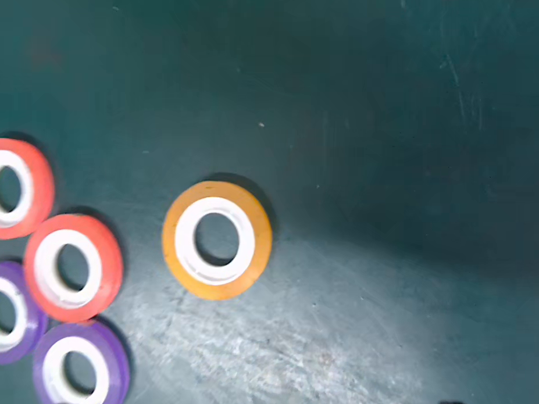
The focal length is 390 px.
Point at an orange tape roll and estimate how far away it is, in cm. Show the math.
Location: (211, 281)
Edges: (176, 199), (257, 279)
Size in pixels = sqrt((257 - 176)^2 + (279 - 199)^2) = 114 px
Physical size: about 5.4 cm
Depth = focal length * physical size / size in pixels = 390 * 5.4 / 114 = 18.5 cm
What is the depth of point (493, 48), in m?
0.169
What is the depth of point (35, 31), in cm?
21.6
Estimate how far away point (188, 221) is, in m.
0.197
